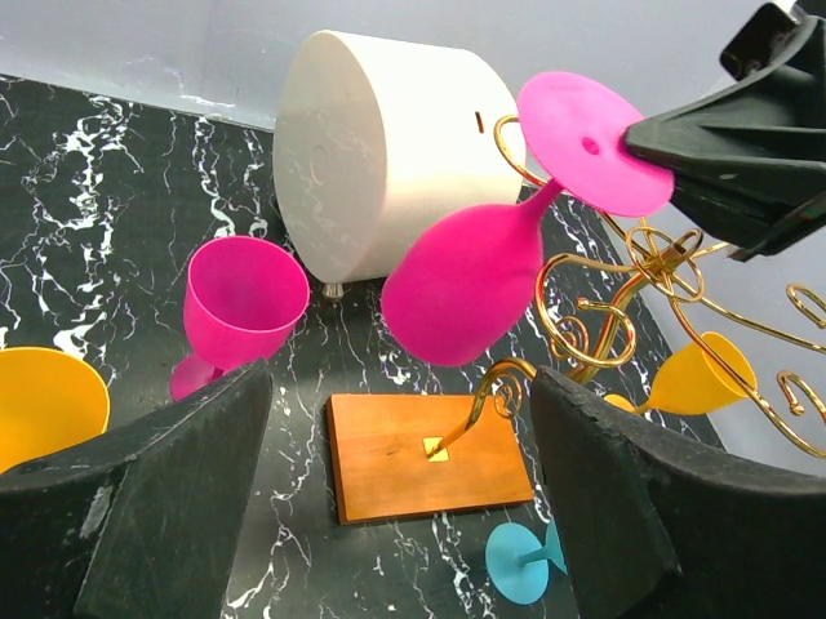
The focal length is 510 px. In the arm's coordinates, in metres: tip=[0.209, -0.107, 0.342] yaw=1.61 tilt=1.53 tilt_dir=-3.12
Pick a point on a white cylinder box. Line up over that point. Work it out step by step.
White cylinder box: at (385, 148)
Going straight down, the gripper lands at: (212, 573)
Offset right in the image ≈ 0.035 m
Offset up in the image ≈ 0.280 m
Image right, in the arm's axes = (cos(yaw), sin(yaw)) = (cos(1.61), sin(1.61)) = (-0.039, 0.999)
Image up, in the arm's axes = (-sin(yaw), cos(yaw)) = (-0.999, -0.039)
Move = offset right × image right + offset up × image up = 0.035 × (-0.039, 0.999) + 0.280 × (-0.999, -0.039) = (-0.281, 0.024) m
Target = tip + move = (0.209, -0.107) + (-0.281, 0.024) = (-0.072, -0.083) m
Length of the move = √((-0.281)² + 0.024²) = 0.282 m
Already lined up (within 0.02 m)? 0.282 ≥ 0.02, so no
